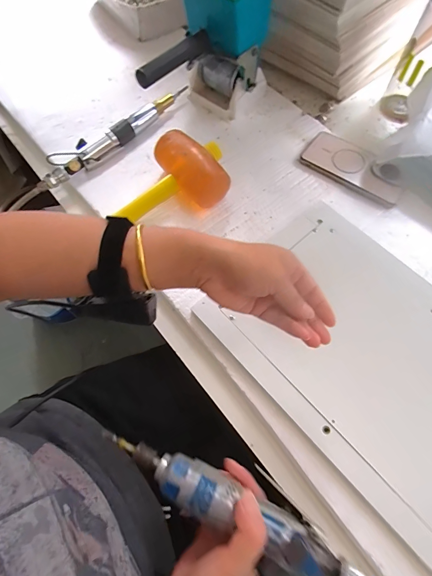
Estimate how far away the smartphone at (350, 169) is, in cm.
52.5
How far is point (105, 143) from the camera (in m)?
0.535
